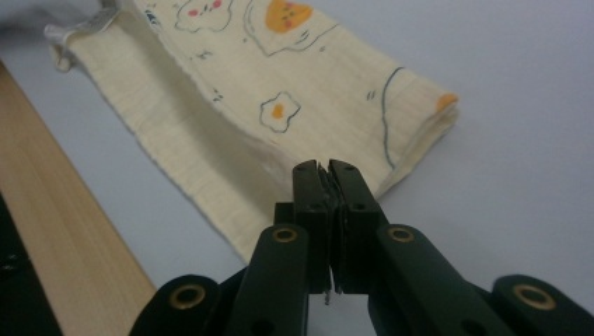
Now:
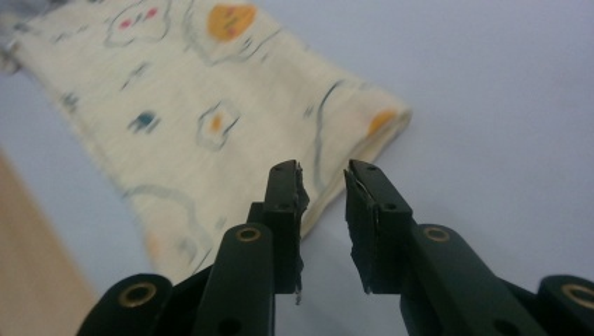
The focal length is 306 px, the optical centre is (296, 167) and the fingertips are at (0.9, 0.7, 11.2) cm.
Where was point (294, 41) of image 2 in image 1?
[351, 34]
